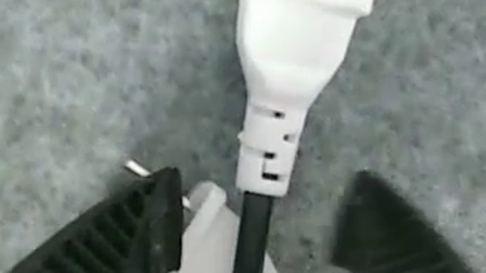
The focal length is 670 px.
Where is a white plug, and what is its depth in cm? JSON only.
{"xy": [295, 20], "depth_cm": 10.4}
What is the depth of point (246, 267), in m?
0.109
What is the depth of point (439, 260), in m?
0.104
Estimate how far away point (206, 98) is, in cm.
11.8
